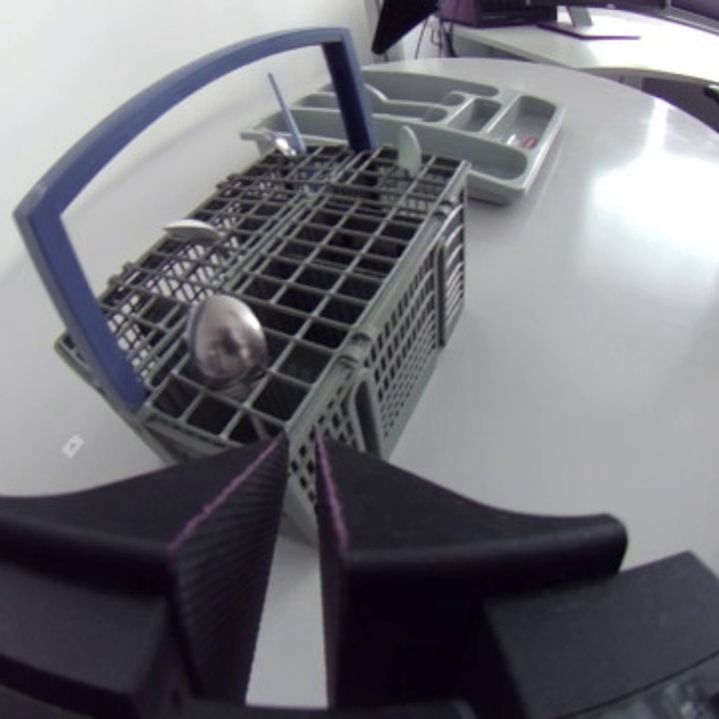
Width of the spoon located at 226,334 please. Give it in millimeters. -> 27 millimeters
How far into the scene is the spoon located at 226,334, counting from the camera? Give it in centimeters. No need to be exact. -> 16 centimeters
